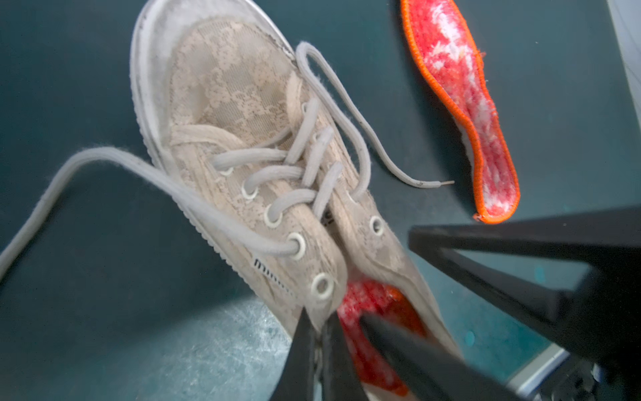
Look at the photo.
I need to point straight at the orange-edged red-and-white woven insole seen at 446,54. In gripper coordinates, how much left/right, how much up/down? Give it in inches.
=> right 5 inches, then up 4 inches
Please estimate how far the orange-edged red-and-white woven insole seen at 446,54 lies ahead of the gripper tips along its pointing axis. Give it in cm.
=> ~17 centimeters
